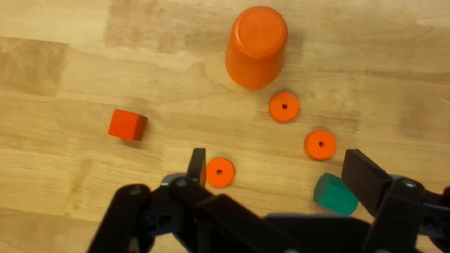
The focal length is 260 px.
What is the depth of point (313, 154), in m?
0.318
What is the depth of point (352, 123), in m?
0.329
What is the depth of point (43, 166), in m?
0.341
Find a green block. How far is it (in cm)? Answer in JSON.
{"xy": [335, 197], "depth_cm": 29.0}
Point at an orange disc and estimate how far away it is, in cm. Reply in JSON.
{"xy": [219, 167], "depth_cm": 32.0}
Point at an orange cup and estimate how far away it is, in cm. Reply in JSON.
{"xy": [257, 45], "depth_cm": 25.8}
